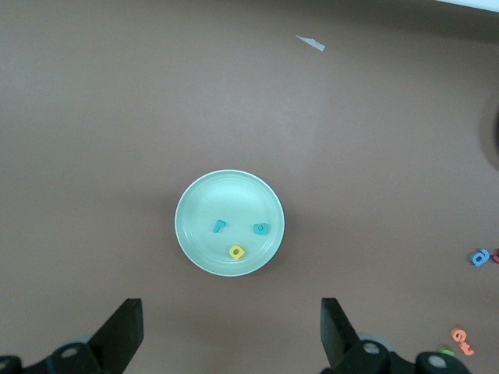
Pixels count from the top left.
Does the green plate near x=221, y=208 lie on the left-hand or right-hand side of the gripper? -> Left
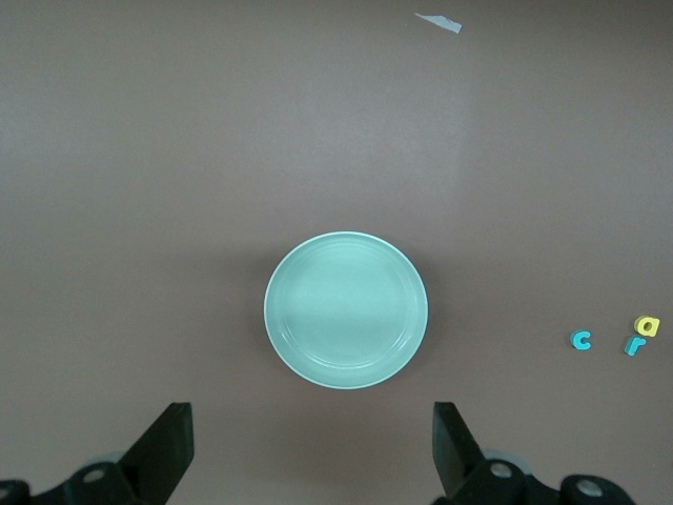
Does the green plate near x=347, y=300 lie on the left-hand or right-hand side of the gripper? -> Right
